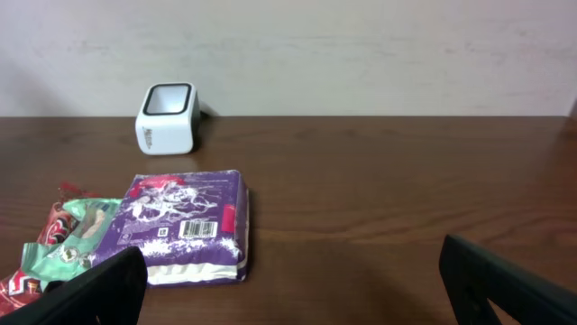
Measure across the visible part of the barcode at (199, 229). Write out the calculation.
Real size ~ 3.1 cm
Endpoints: (180, 229), (216, 229)
Size in the image = 216 - 180 = 36 px
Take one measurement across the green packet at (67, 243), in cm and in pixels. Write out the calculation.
Real size ~ 10.0 cm
Endpoints: (35, 277), (112, 198)
Size in the image = sqrt((112 - 35)**2 + (277 - 198)**2) = 110 px
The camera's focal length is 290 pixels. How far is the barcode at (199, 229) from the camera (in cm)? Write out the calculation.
Distance = focal length * real size / size in the image = 290 * 3.1 / 36 = 25.0 cm
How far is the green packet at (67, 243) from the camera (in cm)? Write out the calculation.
Distance = focal length * real size / size in the image = 290 * 10.0 / 110 = 26.4 cm
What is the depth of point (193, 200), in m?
0.285
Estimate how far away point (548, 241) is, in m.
0.307
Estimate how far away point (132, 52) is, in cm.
55.7
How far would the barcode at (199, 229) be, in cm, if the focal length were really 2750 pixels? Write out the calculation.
Distance = focal length * real size / size in the image = 2750 * 3.1 / 36 = 236.8 cm
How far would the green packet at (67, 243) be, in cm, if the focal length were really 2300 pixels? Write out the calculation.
Distance = focal length * real size / size in the image = 2300 * 10.0 / 110 = 209.1 cm
